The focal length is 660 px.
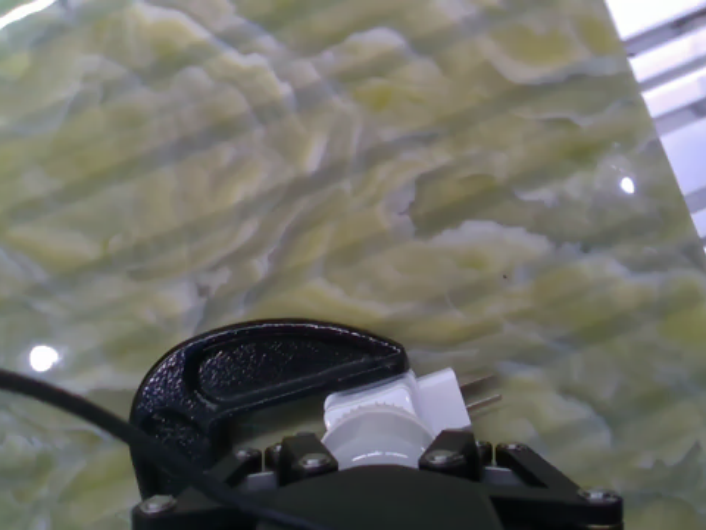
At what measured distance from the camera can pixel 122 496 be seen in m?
0.339

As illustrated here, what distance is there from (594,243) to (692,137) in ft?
0.225

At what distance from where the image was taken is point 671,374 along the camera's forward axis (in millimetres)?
312

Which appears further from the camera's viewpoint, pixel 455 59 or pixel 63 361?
pixel 63 361

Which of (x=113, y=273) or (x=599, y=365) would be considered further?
(x=113, y=273)

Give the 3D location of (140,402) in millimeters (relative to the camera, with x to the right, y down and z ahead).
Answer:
(-96, 62, 309)

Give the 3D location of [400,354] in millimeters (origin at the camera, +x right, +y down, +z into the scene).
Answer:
(22, 41, 305)

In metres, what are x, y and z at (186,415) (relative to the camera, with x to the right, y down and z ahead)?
(-0.075, 0.068, 0.305)

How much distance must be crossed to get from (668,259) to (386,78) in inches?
6.38

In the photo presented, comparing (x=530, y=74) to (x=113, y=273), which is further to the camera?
(x=113, y=273)

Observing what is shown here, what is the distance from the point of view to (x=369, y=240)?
0.326m

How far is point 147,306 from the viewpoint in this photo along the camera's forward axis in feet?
1.106

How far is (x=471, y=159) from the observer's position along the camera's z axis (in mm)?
321

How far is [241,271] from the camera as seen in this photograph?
0.332 metres

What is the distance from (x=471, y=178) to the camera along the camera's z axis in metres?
0.321

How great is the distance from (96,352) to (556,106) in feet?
0.842

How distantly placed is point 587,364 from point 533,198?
0.085m

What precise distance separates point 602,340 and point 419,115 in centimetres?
14.0

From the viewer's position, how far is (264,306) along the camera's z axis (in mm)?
331

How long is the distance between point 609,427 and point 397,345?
4.36 inches

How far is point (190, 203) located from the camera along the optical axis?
0.334 m
